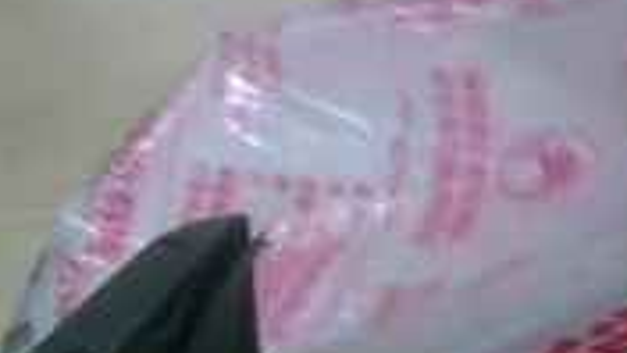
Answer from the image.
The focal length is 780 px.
A string stretched from the spot at [115, 140] to the spot at [8, 119] would measure 8.2 cm.
In this image, the depth of the spot at [158, 319] is roughly 7.7 cm.
The spot at [8, 119] lies at roughly 35.2 cm from the camera.
Out of the spot at [115, 140] and the spot at [97, 326], closest to the camera is the spot at [97, 326].
